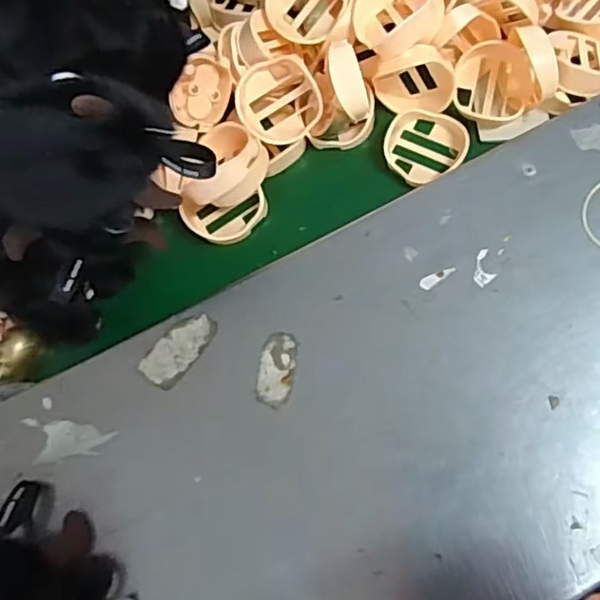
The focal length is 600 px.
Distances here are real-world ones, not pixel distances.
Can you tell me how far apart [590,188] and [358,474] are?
8.85 inches

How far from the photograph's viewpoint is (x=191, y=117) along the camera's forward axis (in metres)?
0.412

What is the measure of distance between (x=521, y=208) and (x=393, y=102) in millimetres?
124

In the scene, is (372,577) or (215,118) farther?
(215,118)

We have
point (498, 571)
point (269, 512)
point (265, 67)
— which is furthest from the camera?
point (265, 67)

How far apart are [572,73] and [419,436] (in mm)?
259

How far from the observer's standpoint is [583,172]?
361 millimetres

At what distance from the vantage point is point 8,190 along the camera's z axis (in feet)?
1.036

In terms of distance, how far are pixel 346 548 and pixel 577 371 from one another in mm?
159

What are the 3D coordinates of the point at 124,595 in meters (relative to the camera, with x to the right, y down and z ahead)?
(-0.089, 0.151, 0.352)

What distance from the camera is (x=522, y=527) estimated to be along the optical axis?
0.320 metres

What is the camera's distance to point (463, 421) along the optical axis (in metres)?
0.341

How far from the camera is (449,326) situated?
0.356 m

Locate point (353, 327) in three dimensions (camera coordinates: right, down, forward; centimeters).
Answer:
(3.3, 1.6, 36.6)

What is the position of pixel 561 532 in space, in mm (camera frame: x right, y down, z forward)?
(137, 121, 315)

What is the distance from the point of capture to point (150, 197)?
32.8cm

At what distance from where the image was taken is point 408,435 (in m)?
0.347

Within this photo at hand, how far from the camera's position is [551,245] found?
355 millimetres

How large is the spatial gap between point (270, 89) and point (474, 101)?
147 mm

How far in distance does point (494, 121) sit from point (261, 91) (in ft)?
0.544

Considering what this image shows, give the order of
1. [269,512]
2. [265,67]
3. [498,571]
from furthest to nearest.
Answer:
[265,67]
[269,512]
[498,571]

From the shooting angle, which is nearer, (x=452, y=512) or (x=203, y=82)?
(x=452, y=512)

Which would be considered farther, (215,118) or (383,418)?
(215,118)
